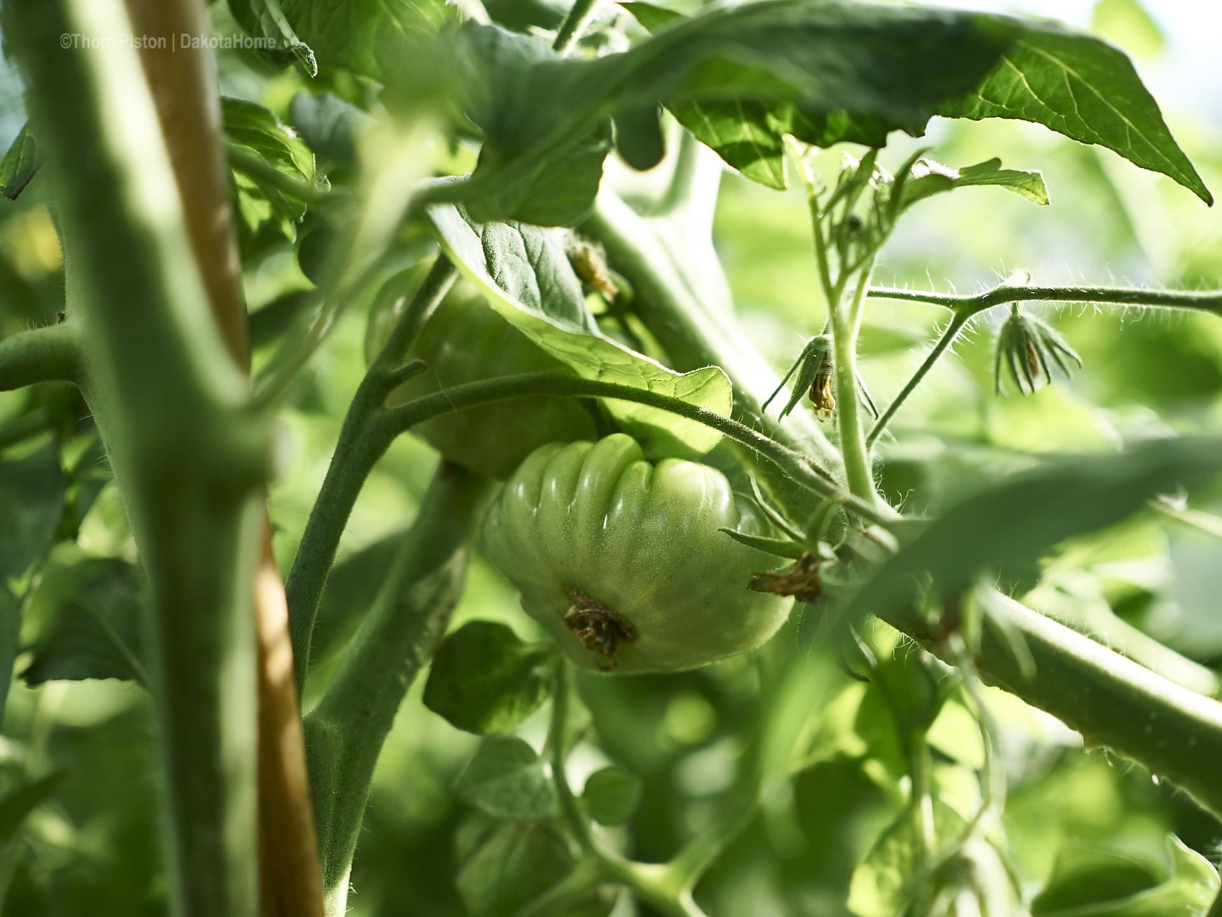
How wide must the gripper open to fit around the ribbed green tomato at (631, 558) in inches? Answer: About 2.5 inches.
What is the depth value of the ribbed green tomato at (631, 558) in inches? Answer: About 10.0 inches.
